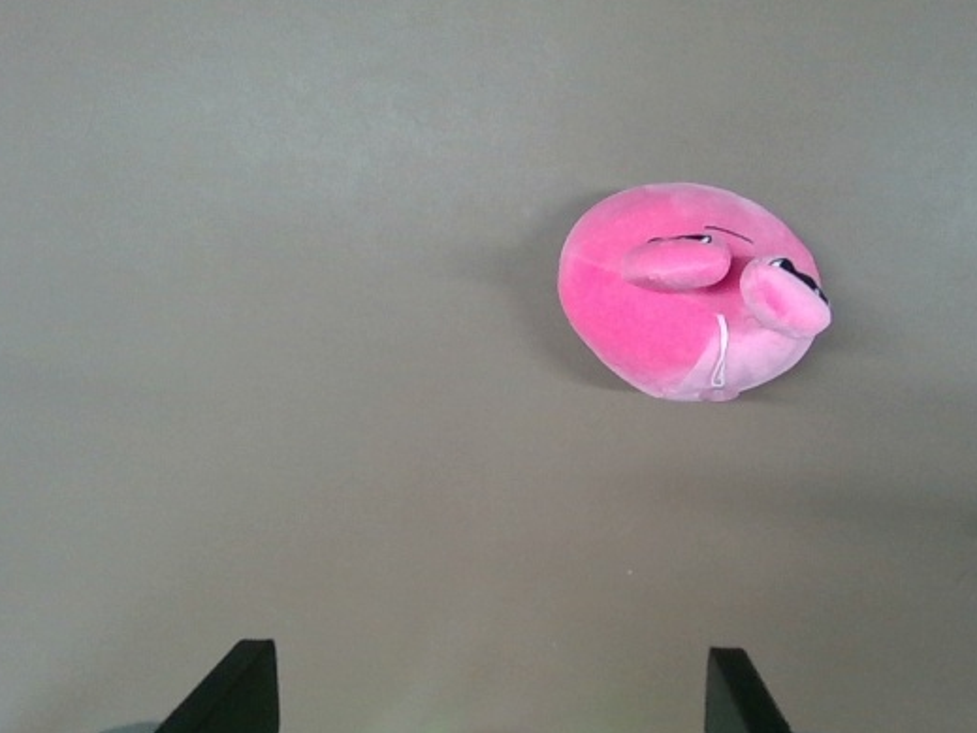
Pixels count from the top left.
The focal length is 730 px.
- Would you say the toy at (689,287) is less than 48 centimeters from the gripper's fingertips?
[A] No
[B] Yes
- [B]
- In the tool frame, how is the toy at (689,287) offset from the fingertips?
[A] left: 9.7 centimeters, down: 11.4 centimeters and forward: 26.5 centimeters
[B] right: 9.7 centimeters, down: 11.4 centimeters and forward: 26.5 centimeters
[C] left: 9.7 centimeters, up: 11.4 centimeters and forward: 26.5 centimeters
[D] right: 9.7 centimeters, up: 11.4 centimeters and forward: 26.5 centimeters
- [D]
